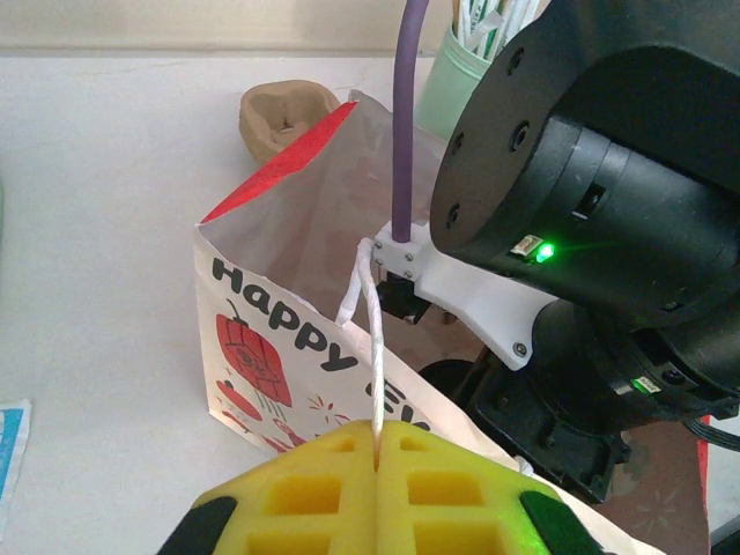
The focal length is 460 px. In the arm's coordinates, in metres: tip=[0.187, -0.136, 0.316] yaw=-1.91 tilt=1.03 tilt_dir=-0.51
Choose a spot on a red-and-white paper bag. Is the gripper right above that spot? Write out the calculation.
Red-and-white paper bag: at (278, 335)
Spot straight below the gripper: (273, 531)
Offset right in the image ≈ -0.021 m
Offset up in the image ≈ 0.053 m
Image right, in the arm's axes = (cos(yaw), sin(yaw)) = (cos(-1.91), sin(-1.91)) = (-0.333, -0.943)
Image up, in the arm's axes = (-sin(yaw), cos(yaw)) = (0.943, -0.333)
Move = offset right * image right + offset up * image up = -0.021 * (-0.333, -0.943) + 0.053 * (0.943, -0.333) = (0.057, 0.002) m
Goal = tip + move = (0.187, -0.136) + (0.057, 0.002) = (0.244, -0.134) m
Distance to move = sqrt(0.057^2 + 0.002^2) = 0.057 m
Lined up (within 0.02 m)? 0.057 >= 0.02, so no
